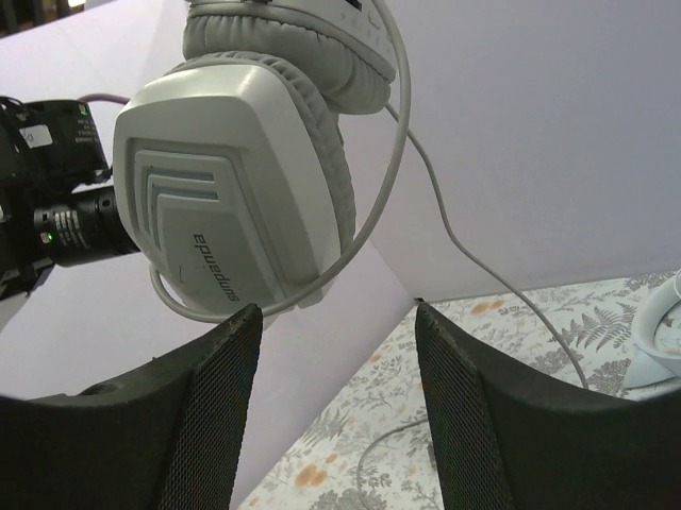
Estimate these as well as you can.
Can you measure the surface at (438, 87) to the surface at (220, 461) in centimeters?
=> 71.9
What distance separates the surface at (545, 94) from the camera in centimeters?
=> 59.4
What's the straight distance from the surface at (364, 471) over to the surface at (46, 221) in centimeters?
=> 54.0
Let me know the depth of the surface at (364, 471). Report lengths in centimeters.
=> 63.0
